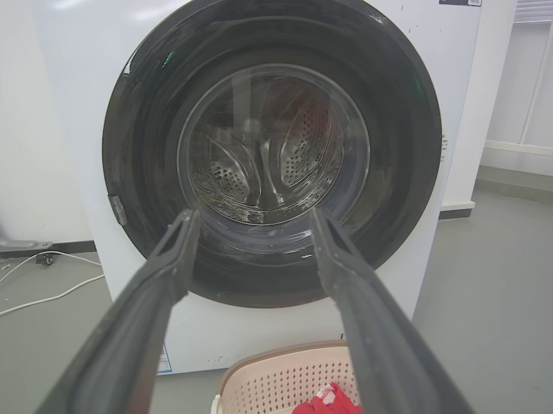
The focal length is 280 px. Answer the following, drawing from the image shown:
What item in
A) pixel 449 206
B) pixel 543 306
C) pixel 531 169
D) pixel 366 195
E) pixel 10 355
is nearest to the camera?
pixel 366 195

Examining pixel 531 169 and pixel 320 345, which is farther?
pixel 531 169

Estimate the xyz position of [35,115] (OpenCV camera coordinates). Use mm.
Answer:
(-797, -302, 857)

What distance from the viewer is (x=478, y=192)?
1538mm

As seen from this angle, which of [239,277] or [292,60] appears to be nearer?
[292,60]

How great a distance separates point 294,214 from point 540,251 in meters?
1.074

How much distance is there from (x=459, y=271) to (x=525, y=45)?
113.9 centimetres

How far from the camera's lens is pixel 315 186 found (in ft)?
1.742

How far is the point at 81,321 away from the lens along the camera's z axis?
0.796 meters

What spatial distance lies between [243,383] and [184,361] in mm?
162

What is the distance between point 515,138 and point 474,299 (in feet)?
3.663

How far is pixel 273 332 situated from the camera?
596 mm

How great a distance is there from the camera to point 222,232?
19.86 inches

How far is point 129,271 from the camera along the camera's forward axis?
48.4 centimetres

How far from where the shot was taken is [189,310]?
0.539 metres

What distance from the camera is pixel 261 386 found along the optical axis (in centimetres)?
53.8

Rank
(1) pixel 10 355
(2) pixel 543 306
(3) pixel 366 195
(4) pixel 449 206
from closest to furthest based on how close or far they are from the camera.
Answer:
(3) pixel 366 195 < (1) pixel 10 355 < (2) pixel 543 306 < (4) pixel 449 206

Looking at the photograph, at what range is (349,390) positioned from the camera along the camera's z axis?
1.852ft

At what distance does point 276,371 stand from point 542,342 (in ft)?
2.268

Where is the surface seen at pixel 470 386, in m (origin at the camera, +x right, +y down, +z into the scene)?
(0.420, 0.390, 0.623)

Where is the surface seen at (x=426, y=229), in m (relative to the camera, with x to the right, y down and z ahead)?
(0.278, 0.042, 0.541)

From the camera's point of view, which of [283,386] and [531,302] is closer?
[283,386]

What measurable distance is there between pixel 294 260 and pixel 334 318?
19.3 cm
